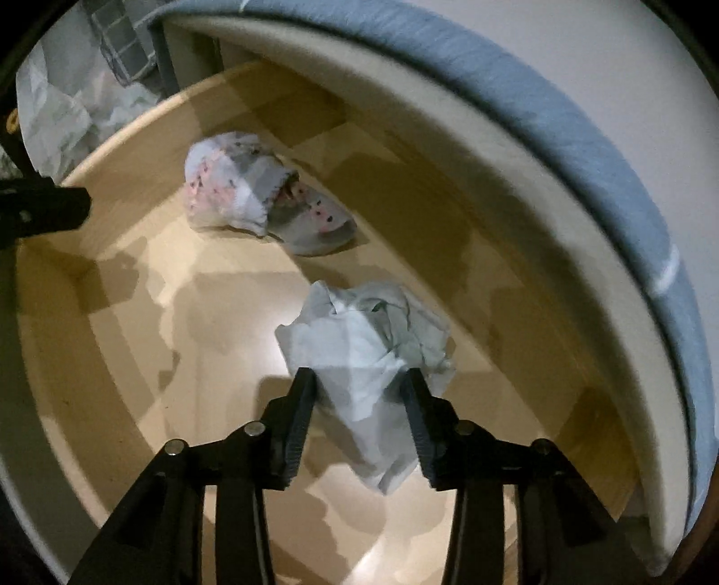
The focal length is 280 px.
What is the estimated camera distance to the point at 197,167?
14.6cm

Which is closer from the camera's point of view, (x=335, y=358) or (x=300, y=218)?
(x=335, y=358)

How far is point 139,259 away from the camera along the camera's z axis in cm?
17.0

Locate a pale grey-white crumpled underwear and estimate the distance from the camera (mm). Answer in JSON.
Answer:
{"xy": [367, 356], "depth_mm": 117}

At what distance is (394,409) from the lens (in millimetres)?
117

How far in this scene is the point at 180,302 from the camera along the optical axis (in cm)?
17.0

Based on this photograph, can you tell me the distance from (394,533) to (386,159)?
0.980ft

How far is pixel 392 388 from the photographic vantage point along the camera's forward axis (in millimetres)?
116

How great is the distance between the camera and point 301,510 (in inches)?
5.71

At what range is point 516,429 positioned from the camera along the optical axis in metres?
0.17

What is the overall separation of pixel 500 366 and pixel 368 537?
0.16m

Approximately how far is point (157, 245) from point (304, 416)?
0.593 ft

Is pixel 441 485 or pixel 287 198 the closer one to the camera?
pixel 441 485

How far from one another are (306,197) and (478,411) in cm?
18.6

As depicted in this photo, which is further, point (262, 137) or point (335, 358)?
point (262, 137)

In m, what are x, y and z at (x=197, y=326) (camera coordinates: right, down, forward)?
(-0.108, 0.015, 0.169)

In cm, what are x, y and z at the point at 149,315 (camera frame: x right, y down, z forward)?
(-15.1, 0.8, 16.3)

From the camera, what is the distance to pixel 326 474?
0.508 ft
